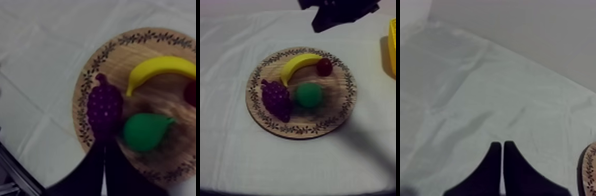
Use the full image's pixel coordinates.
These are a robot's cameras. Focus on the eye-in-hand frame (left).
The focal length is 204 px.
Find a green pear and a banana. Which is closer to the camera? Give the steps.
Green pear: at (145, 131), depth ≈ 31.6 cm
Banana: at (163, 70), depth ≈ 35.2 cm
Compare the depths: 31.6 < 35.2
Answer: green pear
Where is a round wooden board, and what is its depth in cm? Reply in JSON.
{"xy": [92, 68], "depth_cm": 41.1}
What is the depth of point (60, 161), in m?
0.410
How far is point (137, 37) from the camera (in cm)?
39.0
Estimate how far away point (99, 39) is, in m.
0.422
